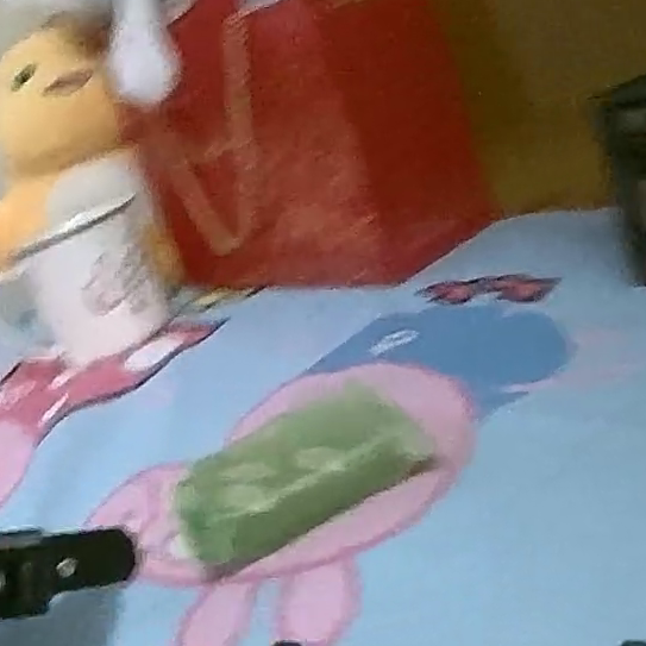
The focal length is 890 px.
(1) Can you measure the green packet at <323, 457> to the red gift bag at <309, 151>, in centimetres?
Solution: roughly 24.2 cm
(2) I'd like the distance from the camera to the green packet at <323, 457>. I need it in centimetres.
Solution: Roughly 28.5 cm.
(3) How long is the green packet at <323, 457> in reality, in centimetres?
Solution: 8.2 cm.
(4) Depth estimate for the red gift bag at <309, 151>, please. I need it in centimetres.
Solution: 45.9 cm from the camera.
